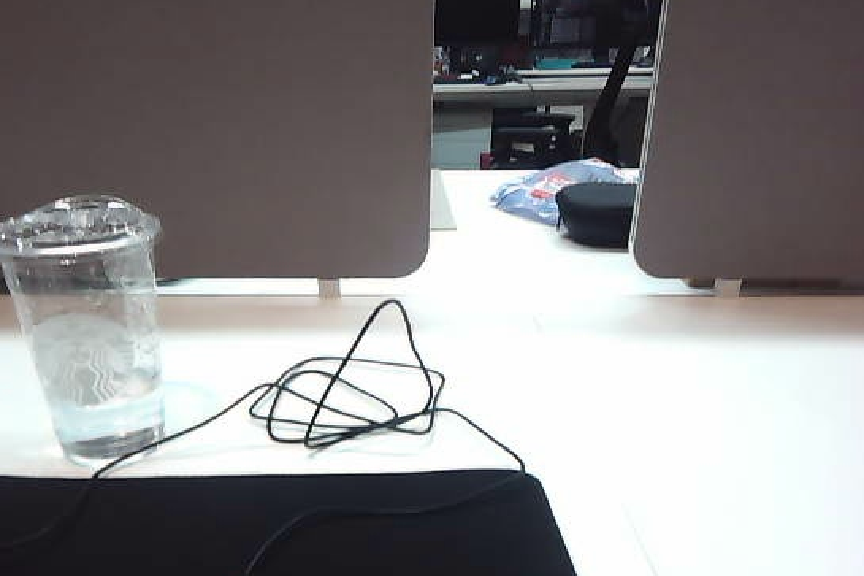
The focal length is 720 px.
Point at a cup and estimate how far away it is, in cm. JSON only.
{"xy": [73, 256], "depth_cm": 39.4}
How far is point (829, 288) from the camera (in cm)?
75.7
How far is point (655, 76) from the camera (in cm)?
64.6
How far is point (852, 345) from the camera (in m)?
0.628
